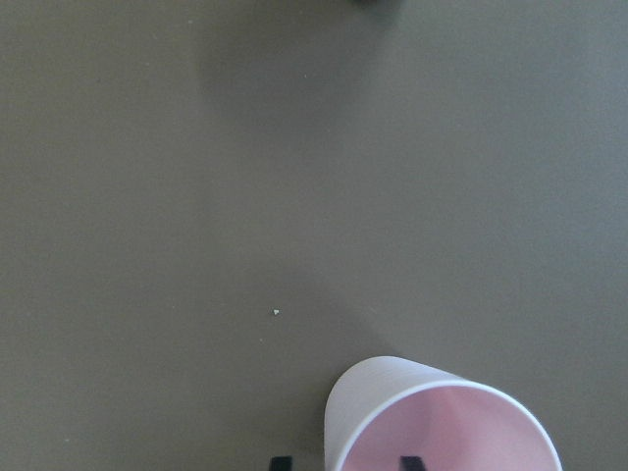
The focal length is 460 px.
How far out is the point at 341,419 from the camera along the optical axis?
17.9 cm

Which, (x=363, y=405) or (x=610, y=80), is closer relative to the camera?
(x=363, y=405)

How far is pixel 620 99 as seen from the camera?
245mm

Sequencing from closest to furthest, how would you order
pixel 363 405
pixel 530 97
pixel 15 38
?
pixel 363 405 < pixel 15 38 < pixel 530 97

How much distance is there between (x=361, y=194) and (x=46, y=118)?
152 millimetres

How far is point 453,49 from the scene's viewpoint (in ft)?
0.77

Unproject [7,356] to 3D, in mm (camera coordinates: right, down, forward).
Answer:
(-138, 53, 204)

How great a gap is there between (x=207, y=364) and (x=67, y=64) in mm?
155

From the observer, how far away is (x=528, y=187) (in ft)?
0.77

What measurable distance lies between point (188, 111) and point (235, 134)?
0.02m

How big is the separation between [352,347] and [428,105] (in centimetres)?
12.7

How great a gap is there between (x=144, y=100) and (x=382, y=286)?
0.14m

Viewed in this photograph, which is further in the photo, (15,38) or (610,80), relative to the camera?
(610,80)

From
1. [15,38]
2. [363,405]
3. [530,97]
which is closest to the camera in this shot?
[363,405]

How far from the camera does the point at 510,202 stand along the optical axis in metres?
0.23

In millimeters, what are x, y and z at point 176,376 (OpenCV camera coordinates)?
(-64, 64, 212)

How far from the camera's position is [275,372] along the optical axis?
217mm

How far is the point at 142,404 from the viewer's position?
0.688 feet

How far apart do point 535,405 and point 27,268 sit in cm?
25.4

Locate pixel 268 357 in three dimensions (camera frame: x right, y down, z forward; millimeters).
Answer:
(-22, 57, 217)

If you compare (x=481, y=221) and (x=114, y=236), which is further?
(x=481, y=221)

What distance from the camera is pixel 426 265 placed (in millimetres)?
228

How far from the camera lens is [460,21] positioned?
0.24 metres
